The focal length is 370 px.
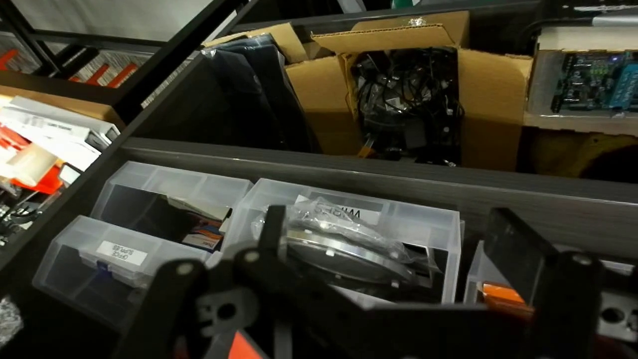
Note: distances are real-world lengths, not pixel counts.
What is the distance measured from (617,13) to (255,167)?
0.521m

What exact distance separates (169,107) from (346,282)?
474 mm

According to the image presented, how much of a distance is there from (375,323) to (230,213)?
0.560 meters

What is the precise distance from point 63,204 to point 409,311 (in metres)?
0.614

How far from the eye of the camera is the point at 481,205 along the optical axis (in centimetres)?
39.4

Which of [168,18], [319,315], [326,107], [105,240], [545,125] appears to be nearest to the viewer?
[319,315]

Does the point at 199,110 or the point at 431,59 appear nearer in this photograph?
the point at 431,59

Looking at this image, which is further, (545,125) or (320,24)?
(320,24)

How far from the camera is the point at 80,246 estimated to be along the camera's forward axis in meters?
0.522

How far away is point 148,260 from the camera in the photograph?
47.5 centimetres

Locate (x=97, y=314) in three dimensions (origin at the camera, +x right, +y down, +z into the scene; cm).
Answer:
(-37.1, 22.5, 61.2)

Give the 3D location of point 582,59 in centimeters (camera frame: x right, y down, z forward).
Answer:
(36.7, -16.7, 51.0)

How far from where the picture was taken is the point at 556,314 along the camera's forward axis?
8.5cm

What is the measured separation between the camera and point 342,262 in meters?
0.434

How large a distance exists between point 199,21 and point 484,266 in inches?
35.71

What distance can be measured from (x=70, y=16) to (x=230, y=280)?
2.396 m

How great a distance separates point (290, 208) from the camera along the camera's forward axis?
1.439 feet

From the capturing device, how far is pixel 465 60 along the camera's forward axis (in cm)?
55.2

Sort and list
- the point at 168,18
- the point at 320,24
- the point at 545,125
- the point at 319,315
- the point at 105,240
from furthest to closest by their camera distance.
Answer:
the point at 168,18, the point at 320,24, the point at 545,125, the point at 105,240, the point at 319,315

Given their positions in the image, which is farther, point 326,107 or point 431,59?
point 326,107

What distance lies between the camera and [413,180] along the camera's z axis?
41.1cm

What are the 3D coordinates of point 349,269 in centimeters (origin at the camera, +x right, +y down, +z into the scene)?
(3.7, 11.2, 45.2)

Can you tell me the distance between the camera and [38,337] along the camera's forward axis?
1.789 feet
